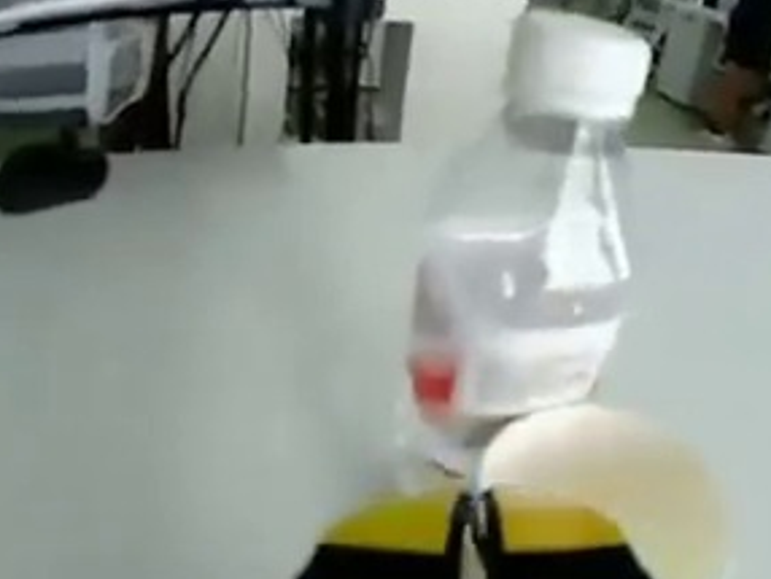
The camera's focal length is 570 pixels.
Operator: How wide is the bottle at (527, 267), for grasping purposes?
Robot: 53 mm.
